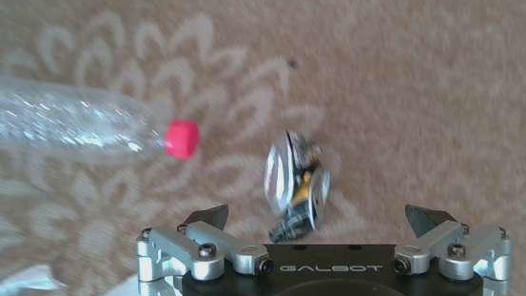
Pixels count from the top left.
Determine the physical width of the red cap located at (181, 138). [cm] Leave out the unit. 2.6
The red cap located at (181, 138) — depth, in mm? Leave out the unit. 299
